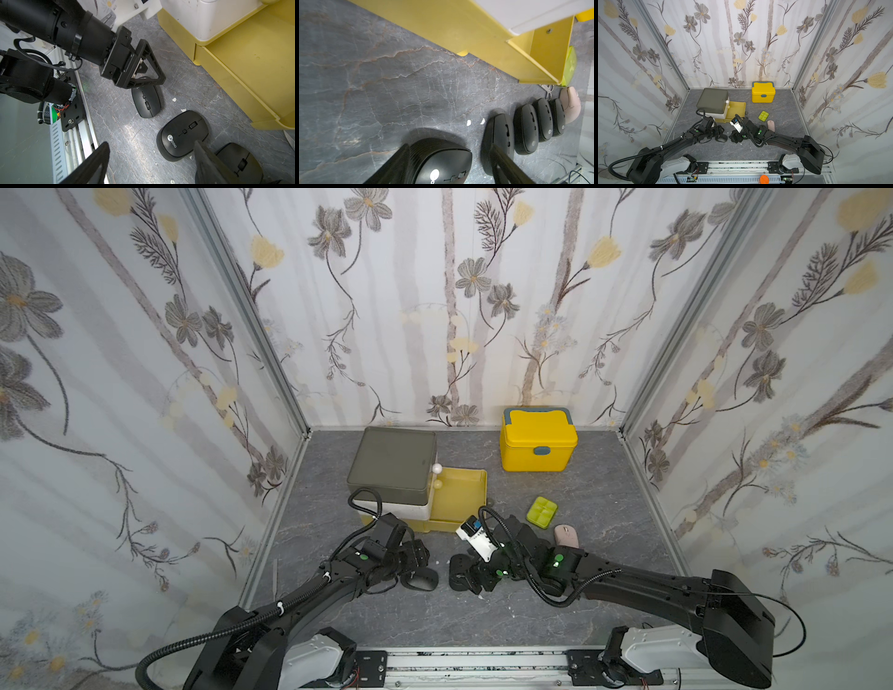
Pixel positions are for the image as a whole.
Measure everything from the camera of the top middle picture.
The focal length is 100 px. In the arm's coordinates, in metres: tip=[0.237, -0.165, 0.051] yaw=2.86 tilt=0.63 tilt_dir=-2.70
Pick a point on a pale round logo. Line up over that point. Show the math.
Pale round logo: pixel (434, 175)
Going straight down, the gripper lands at: (433, 131)
Gap right in the picture ≈ -0.011 m
Gap up in the picture ≈ -0.027 m
Picture right, in the arm's axes = (cos(yaw), sin(yaw)) = (cos(2.86), sin(2.86)) = (-0.961, 0.278)
Picture up, in the arm's axes = (-sin(yaw), cos(yaw)) = (-0.278, -0.961)
Move = gap right * picture right + gap up * picture up = -0.011 * (-0.961, 0.278) + (-0.027) * (-0.278, -0.961) = (0.018, 0.023) m
New position = tip + move = (0.237, -0.165) + (0.018, 0.023) = (0.255, -0.142) m
Distance to move = sqrt(0.018^2 + 0.023^2) = 0.029 m
Lined up already (within 0.02 m)? 0.029 >= 0.02, so no
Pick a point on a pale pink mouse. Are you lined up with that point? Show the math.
Pale pink mouse: pixel (570, 105)
Going straight down, the gripper lands at: (433, 131)
Gap right in the picture ≈ 0.386 m
Gap up in the picture ≈ -0.002 m
Picture right, in the arm's axes = (cos(yaw), sin(yaw)) = (cos(2.86), sin(2.86)) = (-0.961, 0.278)
Picture up, in the arm's axes = (-sin(yaw), cos(yaw)) = (-0.278, -0.961)
Move = gap right * picture right + gap up * picture up = 0.386 * (-0.961, 0.278) + (-0.002) * (-0.278, -0.961) = (-0.370, 0.109) m
New position = tip + move = (0.237, -0.165) + (-0.370, 0.109) = (-0.133, -0.056) m
Distance to move = sqrt((-0.370)^2 + 0.109^2) = 0.386 m
Lined up (within 0.02 m)? 0.386 >= 0.02, so no
